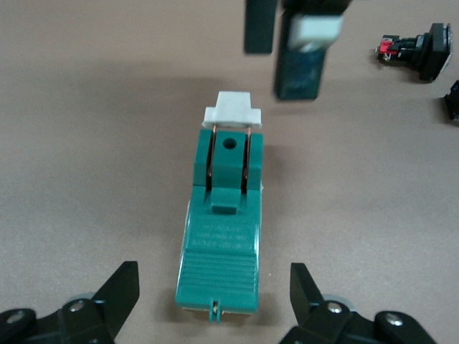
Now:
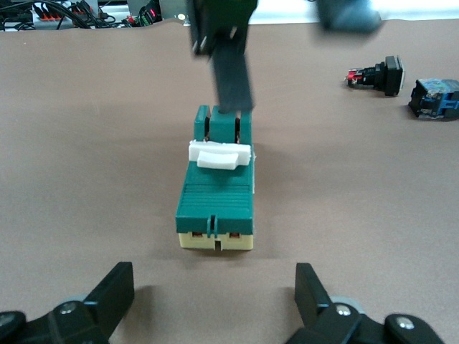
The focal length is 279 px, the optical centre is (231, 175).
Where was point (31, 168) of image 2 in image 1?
[9, 181]
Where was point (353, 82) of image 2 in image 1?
[386, 58]
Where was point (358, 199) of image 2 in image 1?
[369, 247]
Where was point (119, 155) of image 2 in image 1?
[107, 166]
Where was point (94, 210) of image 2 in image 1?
[86, 250]
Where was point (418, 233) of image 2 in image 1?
[426, 298]
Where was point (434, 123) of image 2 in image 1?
out of view
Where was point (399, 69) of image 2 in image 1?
[446, 51]
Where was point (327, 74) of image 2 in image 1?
[354, 36]
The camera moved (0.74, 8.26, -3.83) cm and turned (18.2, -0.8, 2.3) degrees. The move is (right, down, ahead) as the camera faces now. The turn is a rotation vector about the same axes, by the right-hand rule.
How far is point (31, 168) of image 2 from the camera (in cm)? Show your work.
Same point in image 1: (9, 181)
Lens distortion: small
Corrected for the turn = (9, 181) rotated by (-18.2, 0.8, -2.3) degrees = (3, 282)
Parallax in y = 282 - 168 = 114 px
Pixels from centre = 282 - 175 = 107 px
Depth = (focal length * move down - pixels from centre * move ahead) / parallax = (279 * 8.26 - 107 * (-3.83)) / 114 = (2304.54 - (-409.81)) / 114 = 2714.35 / 114 = 23.8 cm
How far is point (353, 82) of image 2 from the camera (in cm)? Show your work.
Same point in image 1: (386, 58)
Lens distortion: small
Corrected for the turn = (386, 58) rotated by (-18.2, 0.8, -2.3) degrees = (376, 147)
Parallax in y = 147 - 82 = 65 px
Pixels from centre = 147 - 175 = -28 px
Depth = (focal length * move down - pixels from centre * move ahead) / parallax = (279 * 8.26 - (-28) * (-3.83)) / 65 = (2304.54 - 107.24) / 65 = 2197.3 / 65 = 33.8 cm
